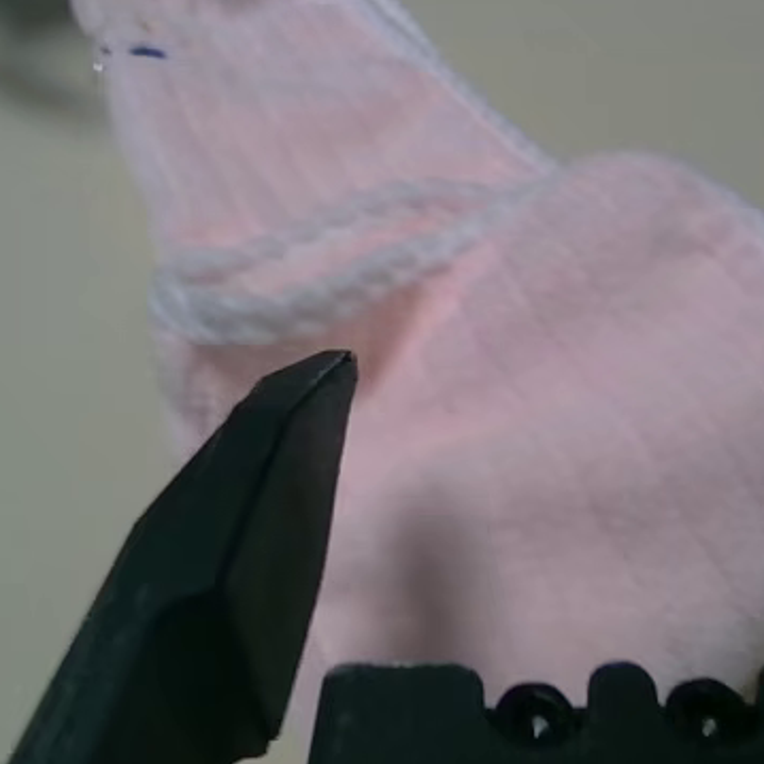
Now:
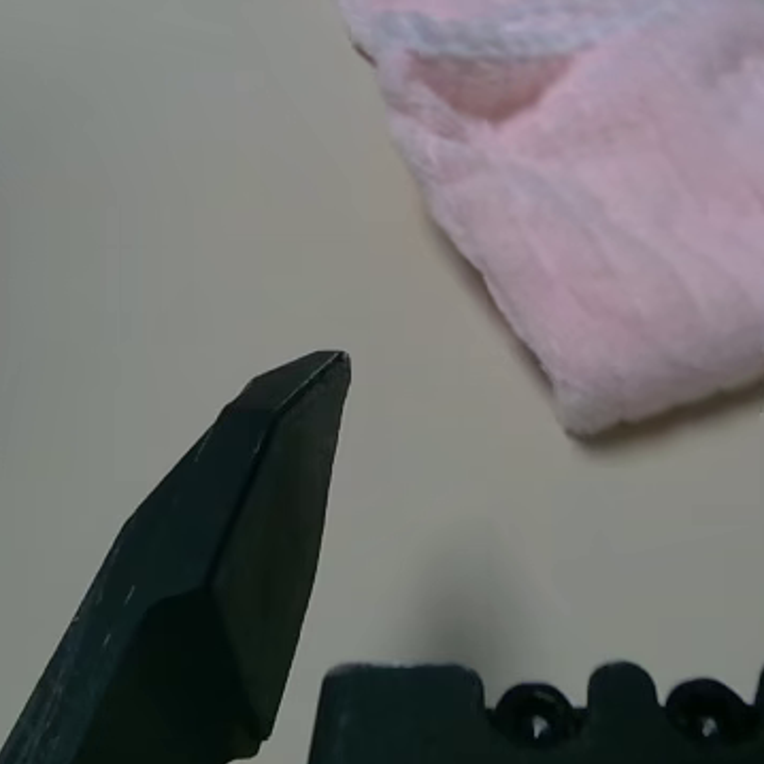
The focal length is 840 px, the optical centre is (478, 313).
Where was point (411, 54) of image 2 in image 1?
[189, 341]
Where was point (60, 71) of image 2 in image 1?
out of view
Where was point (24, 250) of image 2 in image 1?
out of view
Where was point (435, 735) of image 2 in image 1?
on the gripper
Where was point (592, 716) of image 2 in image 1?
on the gripper
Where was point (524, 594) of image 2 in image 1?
out of view
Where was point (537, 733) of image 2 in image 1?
on the gripper
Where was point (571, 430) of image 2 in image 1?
out of view
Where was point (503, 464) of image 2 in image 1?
out of view
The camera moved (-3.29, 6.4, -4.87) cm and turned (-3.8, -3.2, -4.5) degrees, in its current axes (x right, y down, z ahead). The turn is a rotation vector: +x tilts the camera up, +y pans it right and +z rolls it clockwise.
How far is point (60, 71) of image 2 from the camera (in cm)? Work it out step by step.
Match in image 1: out of view, so can't triangulate
Depth by eye ≈ 28.0 cm
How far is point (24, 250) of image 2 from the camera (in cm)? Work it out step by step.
Match in image 1: out of view, so can't triangulate
Depth by eye ≈ 22.4 cm
